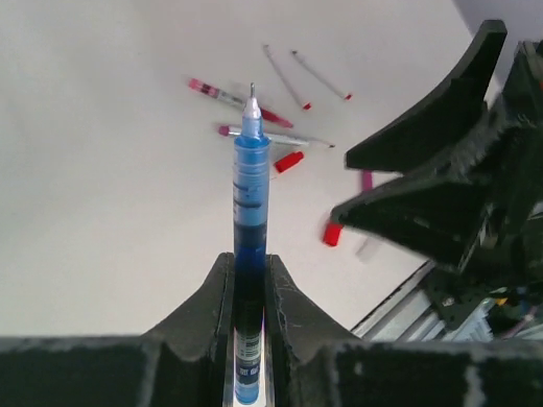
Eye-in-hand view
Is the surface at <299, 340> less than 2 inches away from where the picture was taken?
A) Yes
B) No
B)
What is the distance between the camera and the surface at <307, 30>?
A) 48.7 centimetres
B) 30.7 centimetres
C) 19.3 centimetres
A)
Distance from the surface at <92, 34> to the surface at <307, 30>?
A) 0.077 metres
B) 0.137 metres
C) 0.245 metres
C)
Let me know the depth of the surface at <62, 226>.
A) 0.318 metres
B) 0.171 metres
A)
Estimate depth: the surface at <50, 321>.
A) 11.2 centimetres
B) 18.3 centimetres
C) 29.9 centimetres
C)
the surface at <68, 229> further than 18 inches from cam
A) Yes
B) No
B)
